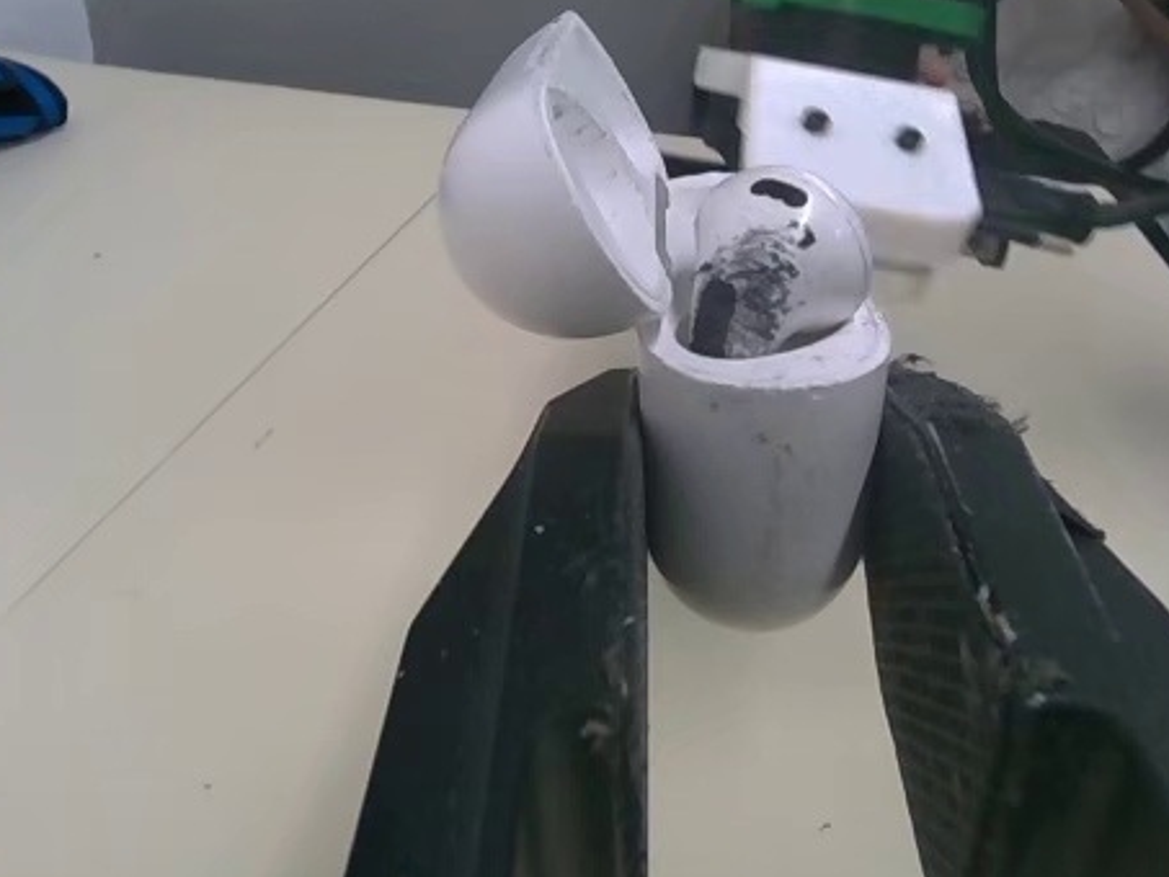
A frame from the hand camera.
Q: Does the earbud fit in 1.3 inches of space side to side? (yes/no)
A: Yes
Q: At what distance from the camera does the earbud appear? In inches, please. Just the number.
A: 3.2
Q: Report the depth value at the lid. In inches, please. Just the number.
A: 3.1
